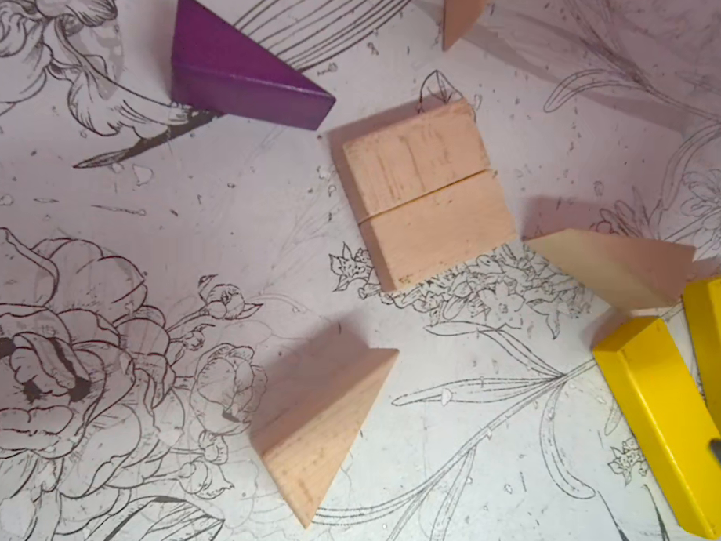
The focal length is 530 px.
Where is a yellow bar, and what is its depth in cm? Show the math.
Position in the image: (639, 360)
Opposite edges: (640, 446), (707, 411)
Apparent span = sqrt((707 - 640)^2 + (446 - 411)^2) = 76 px
Actual span: about 3.3 cm
Distance = focal length * actual span / apparent span = 530 * 3.3 / 76 = 23.0 cm
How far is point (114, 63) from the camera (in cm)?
20.1
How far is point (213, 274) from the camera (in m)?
0.204
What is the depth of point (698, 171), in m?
0.266
